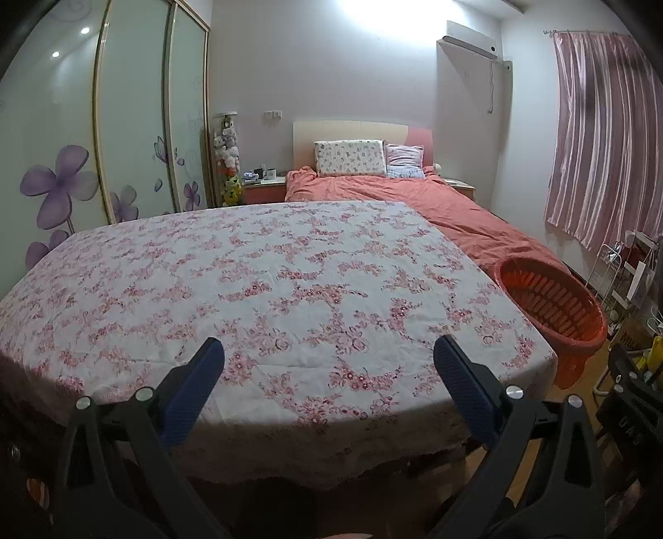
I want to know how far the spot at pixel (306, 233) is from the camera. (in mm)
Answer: 476 millimeters
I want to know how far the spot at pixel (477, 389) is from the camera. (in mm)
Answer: 75 millimeters
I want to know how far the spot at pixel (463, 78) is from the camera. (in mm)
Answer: 2000 millimeters
